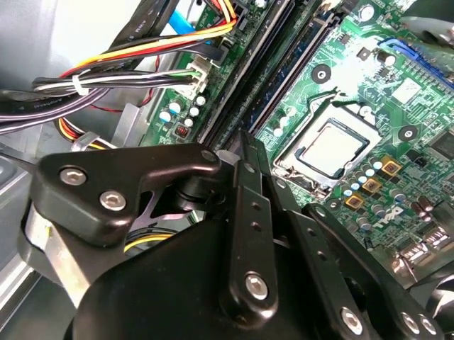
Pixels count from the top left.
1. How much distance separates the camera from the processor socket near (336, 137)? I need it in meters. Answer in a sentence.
The depth is 0.190 m.
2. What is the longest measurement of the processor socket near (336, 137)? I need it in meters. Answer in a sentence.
That's around 0.071 m.
